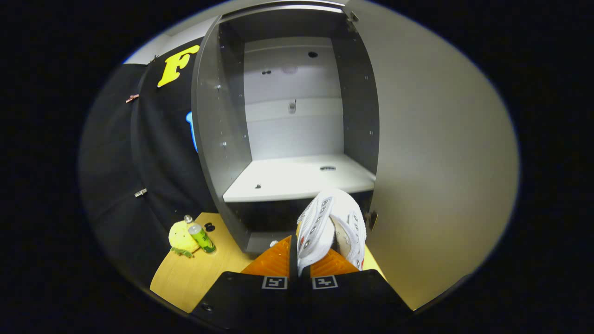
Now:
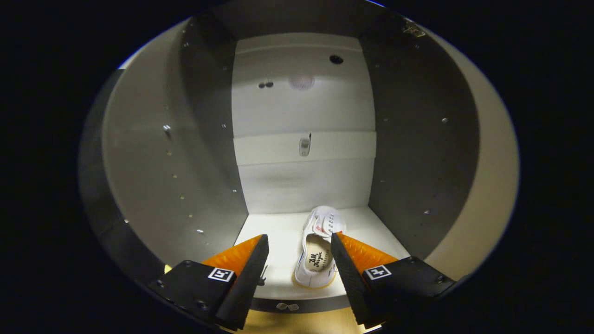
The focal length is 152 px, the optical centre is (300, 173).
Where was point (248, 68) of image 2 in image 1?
[255, 62]
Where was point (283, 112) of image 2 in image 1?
[278, 88]
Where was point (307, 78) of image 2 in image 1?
[293, 67]
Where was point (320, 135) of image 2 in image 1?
[302, 100]
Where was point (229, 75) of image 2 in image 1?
[242, 66]
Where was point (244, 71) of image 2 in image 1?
[252, 64]
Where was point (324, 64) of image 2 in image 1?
[304, 58]
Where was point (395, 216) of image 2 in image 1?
[358, 149]
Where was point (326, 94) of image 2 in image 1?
[306, 76]
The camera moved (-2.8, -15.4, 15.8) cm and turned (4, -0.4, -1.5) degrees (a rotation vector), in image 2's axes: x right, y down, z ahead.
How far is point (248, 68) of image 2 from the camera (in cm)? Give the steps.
Same point in image 1: (255, 62)
Lens distortion: too large to triangulate
Depth ≈ 27.0 cm
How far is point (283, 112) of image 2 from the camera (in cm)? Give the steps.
Same point in image 1: (278, 88)
Lens distortion: too large to triangulate
Depth ≈ 31.4 cm
